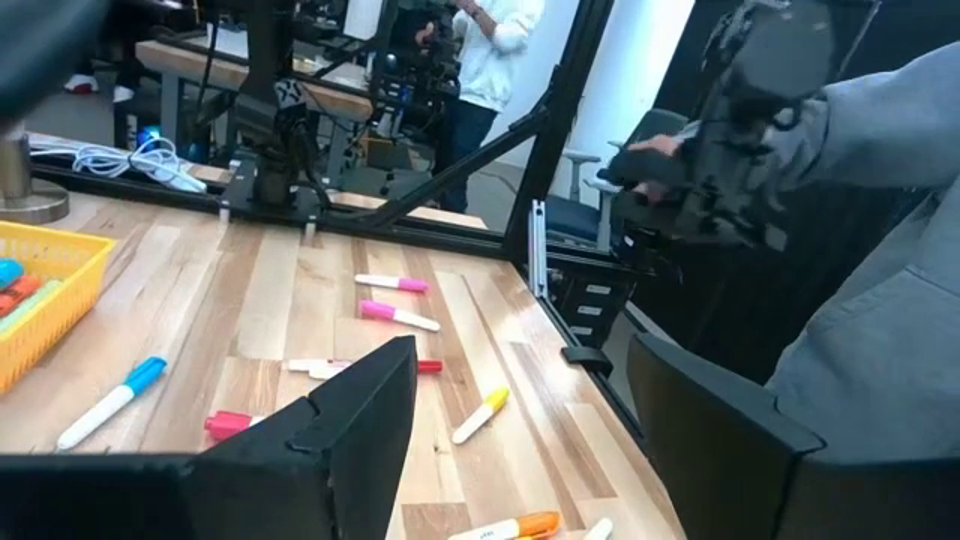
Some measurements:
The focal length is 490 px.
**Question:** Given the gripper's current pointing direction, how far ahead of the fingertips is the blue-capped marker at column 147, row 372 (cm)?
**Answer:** 20.5 cm forward.

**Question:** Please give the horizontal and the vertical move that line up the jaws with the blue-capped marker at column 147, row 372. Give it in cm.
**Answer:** Jog 25.3 cm to the left and 13.0 cm down.

